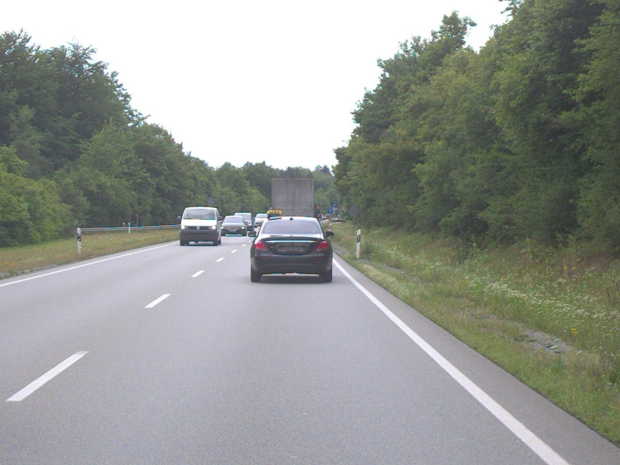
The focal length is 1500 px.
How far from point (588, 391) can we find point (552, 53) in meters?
24.4

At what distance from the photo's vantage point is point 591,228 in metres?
36.3

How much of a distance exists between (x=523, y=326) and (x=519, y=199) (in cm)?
2256

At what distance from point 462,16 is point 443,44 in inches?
71.2

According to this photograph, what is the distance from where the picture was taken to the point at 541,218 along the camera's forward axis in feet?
124

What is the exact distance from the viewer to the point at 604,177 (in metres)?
34.5

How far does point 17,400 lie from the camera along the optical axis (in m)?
12.2

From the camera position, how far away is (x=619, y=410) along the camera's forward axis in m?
11.2

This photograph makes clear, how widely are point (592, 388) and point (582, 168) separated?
23.7 meters

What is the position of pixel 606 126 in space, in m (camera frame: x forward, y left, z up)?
(32.01, -6.30, 2.23)

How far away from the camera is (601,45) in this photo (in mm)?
30446

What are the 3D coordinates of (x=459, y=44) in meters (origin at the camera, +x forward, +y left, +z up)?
(78.67, -7.83, 9.76)

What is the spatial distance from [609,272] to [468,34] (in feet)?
168

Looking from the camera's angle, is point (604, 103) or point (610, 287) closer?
point (610, 287)

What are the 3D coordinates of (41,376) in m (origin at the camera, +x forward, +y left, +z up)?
(13.95, 2.50, -1.33)

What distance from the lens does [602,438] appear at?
1033cm

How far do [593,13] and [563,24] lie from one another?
0.86 m

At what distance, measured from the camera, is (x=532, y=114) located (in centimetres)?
3705

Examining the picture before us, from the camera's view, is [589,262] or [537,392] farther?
[589,262]

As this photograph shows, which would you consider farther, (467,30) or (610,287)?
(467,30)

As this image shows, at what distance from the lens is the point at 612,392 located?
1207 cm

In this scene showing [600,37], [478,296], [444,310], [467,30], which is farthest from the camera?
[467,30]

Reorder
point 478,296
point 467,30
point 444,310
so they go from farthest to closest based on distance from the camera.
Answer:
1. point 467,30
2. point 478,296
3. point 444,310
